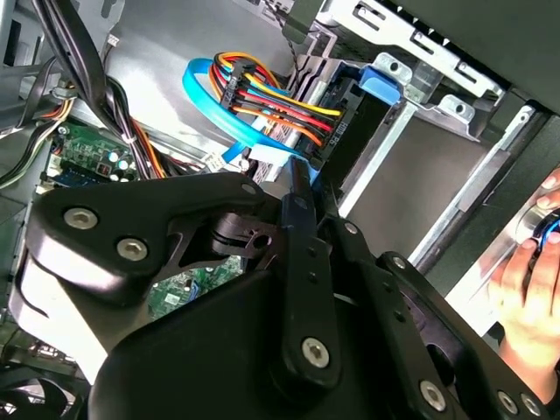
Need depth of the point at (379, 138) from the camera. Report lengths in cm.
15.9
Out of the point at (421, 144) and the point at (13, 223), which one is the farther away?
point at (13, 223)
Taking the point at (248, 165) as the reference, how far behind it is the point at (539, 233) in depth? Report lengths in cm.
10.8
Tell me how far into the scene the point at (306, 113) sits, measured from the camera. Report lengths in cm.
14.5
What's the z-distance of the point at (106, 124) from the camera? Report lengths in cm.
22.3
